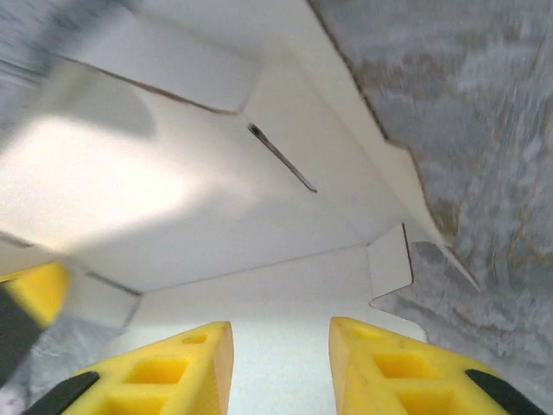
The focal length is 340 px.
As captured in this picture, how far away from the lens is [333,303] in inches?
6.42

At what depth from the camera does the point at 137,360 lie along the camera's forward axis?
0.070 m

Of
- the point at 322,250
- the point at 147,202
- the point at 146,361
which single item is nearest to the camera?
the point at 146,361

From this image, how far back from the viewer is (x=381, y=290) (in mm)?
146

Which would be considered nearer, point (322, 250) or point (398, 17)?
point (322, 250)

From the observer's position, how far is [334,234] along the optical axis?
158 mm

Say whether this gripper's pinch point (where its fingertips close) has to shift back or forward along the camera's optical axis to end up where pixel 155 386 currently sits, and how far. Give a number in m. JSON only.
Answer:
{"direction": "back", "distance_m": 0.033}

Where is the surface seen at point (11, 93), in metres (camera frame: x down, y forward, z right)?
(-0.233, 0.683, -0.544)

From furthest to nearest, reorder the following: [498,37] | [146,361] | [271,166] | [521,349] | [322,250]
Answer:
[498,37] > [521,349] > [322,250] > [271,166] > [146,361]

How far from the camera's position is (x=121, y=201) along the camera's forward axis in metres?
0.151

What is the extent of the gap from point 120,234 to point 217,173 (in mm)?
85

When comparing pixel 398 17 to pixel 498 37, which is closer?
pixel 498 37

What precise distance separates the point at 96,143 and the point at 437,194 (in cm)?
24.9

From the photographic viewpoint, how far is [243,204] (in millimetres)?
144

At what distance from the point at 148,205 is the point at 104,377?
0.325 ft

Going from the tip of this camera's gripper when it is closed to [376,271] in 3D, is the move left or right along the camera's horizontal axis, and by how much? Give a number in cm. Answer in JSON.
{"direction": "right", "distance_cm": 4.3}

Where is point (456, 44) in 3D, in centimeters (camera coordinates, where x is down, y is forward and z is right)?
(-13.3, 27.3, 14.6)

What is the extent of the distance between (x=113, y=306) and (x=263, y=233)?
0.511 feet

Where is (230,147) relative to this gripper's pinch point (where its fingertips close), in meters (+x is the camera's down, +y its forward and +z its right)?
(-0.056, 0.021, -0.017)

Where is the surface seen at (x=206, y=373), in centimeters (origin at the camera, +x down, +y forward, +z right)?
(3.2, 6.6, -1.4)

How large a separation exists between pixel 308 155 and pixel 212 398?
0.075 m

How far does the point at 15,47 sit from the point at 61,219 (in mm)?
674

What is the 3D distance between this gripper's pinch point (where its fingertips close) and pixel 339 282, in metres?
0.077

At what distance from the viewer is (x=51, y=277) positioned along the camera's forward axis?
21.0 cm

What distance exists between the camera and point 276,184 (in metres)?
0.129

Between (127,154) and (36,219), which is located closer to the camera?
(127,154)

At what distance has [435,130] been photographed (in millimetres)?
277
